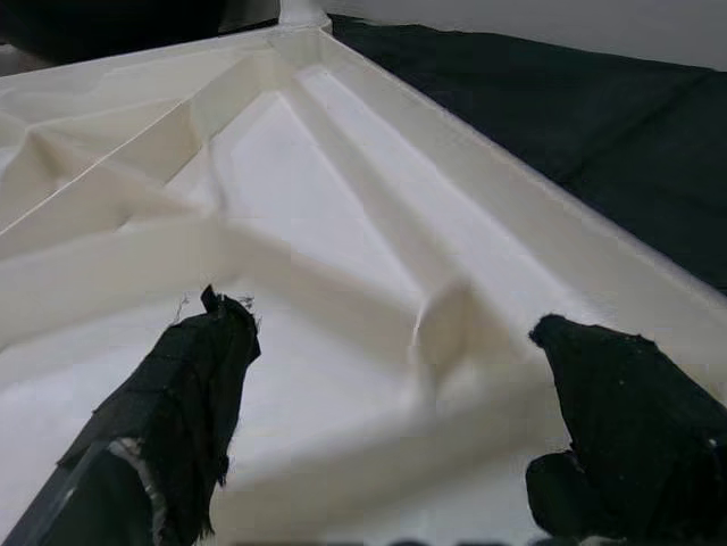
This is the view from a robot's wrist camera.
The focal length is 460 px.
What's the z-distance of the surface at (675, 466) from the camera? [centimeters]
6.2 cm.
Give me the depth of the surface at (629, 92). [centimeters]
30.3 cm.
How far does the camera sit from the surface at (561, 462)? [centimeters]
9.0 cm.
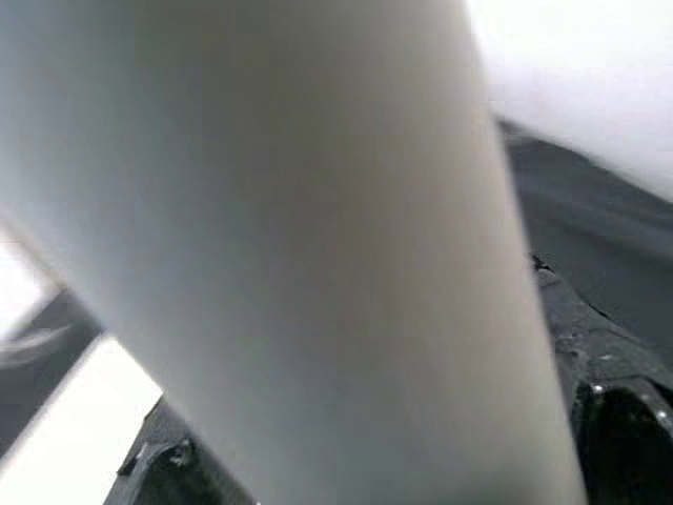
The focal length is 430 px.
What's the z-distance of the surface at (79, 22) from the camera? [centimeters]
4.1 cm.
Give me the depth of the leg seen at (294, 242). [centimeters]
5.0 cm.
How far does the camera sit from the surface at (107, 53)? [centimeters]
4.2 cm.
